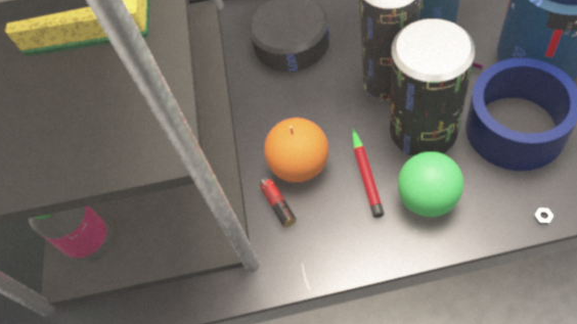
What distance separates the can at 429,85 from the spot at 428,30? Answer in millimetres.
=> 51
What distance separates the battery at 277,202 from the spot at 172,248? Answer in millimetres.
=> 102
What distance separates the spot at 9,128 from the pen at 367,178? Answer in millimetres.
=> 291
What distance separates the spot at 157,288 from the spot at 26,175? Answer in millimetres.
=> 168
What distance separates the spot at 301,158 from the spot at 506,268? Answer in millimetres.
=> 765
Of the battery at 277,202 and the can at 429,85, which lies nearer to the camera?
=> can
